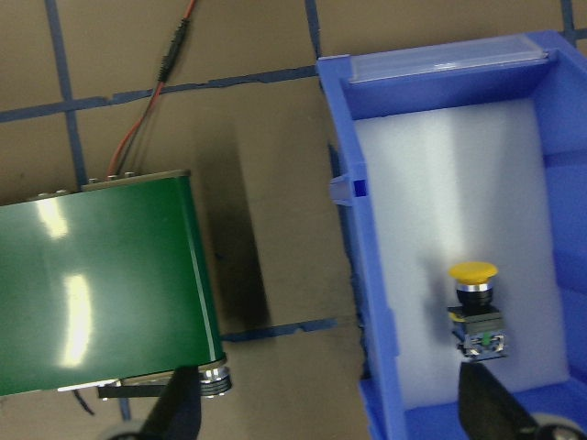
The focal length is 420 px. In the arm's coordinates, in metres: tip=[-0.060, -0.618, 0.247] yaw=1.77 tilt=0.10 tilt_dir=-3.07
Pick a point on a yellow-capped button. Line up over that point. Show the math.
Yellow-capped button: pixel (471, 272)
Spot straight below the gripper: (305, 282)
Gap right in the picture ≈ 0.137 m
Gap up in the picture ≈ 0.014 m
Picture right, in the arm's axes = (cos(yaw), sin(yaw)) = (cos(1.77), sin(1.77)) = (-0.198, 0.980)
Picture up, in the arm's axes = (-sin(yaw), cos(yaw)) = (-0.980, -0.198)
Move = gap right × picture right + gap up × picture up = 0.137 × (-0.198, 0.980) + 0.014 × (-0.980, -0.198) = (-0.041, 0.131) m
New position = tip + move = (-0.060, -0.618) + (-0.041, 0.131) = (-0.101, -0.487) m
Distance to move = √((-0.041)² + 0.131²) = 0.137 m
Lined up to begin with (within 0.02 m)? 0.137 ≥ 0.02, so no
